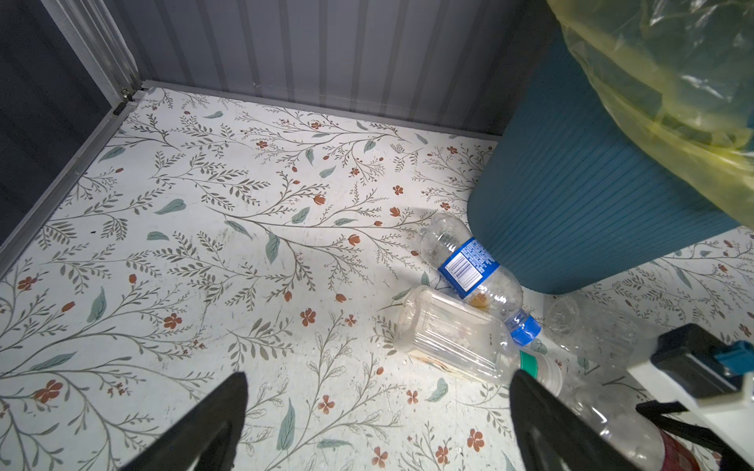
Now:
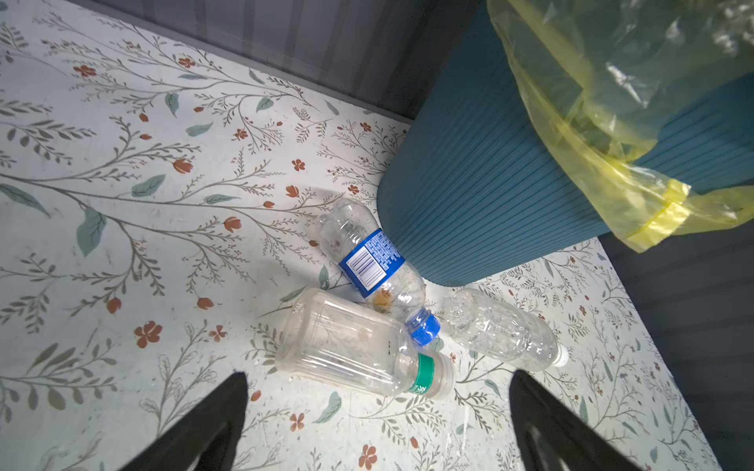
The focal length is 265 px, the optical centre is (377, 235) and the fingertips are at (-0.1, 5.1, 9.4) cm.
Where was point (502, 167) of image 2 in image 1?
[594, 169]
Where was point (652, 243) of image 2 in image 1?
out of view
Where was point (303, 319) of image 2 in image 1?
[414, 311]
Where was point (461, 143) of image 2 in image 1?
[550, 152]
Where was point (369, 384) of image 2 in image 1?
[474, 369]
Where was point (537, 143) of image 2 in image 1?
[629, 144]
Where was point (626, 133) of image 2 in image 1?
[719, 124]
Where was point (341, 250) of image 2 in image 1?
[439, 258]
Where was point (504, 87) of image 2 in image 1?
[588, 100]
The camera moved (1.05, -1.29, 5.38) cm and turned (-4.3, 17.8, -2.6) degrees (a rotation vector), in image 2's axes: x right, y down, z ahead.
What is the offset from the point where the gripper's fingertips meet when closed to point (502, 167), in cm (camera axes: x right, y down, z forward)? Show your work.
In image 1: (594, 169)
Lens distortion: small
Corrected for the turn = (594, 169) rotated by (4.3, -17.8, 2.6) degrees = (486, 167)
Disparity in x = 486 − 502 = -16 px
Pixels from centre = 486 − 377 = 109 px
Depth = (focal length × move right − pixels from centre × move ahead) ÷ disparity = (265 × 1.05 − 109 × 5.38) ÷ (-16) = (278.25 − 586.42) ÷ (-16) = -308.17 ÷ (-16) = 19.3 cm
Right of the camera ≈ 9.0 cm
Down from the camera ≈ -4.6 cm
From the fingertips = (right, down, depth) − fingertips = (9.0, -4.6, 19.3) − (-0.1, 5.1, 9.4) = (9.1, -9.7, 9.9) cm
Would the fingertips close on that exact spot? no
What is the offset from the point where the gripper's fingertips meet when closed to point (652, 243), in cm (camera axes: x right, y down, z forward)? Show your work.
In image 1: out of view, so can't triangulate
Depth ≈ 16.6 cm
Right of the camera = (x − centre x) × depth ÷ focal length = (652 − 377) × 16.6 ÷ 265 = 17.2 cm
Down from the camera = (y − centre y) × depth ÷ focal length = (243 − 235) × 16.6 ÷ 265 = 0.5 cm
From the fingertips = (right, down, depth) − fingertips = (17.2, 0.5, 16.6) − (-0.1, 5.1, 9.4) = (17.3, -4.6, 7.2) cm
Would the fingertips close on that exact spot? no
